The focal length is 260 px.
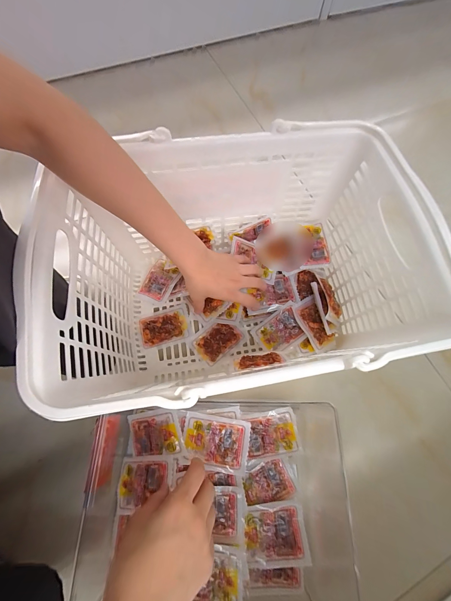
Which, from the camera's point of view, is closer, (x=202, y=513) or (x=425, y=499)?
(x=202, y=513)

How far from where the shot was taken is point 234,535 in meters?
0.335

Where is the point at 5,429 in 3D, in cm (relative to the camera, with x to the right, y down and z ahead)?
(-34.3, 20.1, 41.8)

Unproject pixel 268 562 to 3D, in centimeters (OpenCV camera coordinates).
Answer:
(5.6, 33.6, 33.7)

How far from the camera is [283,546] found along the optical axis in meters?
0.343

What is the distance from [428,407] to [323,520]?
257 mm

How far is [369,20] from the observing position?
786mm

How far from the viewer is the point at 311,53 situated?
2.382 ft

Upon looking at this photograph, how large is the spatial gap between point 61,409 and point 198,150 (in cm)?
32.5

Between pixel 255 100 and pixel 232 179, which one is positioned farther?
pixel 255 100

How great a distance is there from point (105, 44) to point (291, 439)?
120.2cm

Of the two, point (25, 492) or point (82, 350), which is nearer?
point (82, 350)

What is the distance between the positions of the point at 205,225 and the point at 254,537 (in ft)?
1.526

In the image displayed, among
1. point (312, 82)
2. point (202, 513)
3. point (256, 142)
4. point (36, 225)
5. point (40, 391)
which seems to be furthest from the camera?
point (312, 82)

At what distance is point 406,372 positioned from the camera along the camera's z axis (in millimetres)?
454

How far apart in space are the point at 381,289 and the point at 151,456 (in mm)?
400

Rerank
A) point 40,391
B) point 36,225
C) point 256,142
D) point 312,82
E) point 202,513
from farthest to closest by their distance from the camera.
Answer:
point 312,82 → point 256,142 → point 36,225 → point 202,513 → point 40,391

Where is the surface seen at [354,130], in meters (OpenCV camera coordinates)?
(0.171, -0.225, 0.340)

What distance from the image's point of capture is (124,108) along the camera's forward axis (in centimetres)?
72.9

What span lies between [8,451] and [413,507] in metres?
0.624

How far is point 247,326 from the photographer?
18.58 inches

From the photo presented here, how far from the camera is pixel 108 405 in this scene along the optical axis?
0.216 meters

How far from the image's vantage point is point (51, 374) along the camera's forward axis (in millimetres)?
246
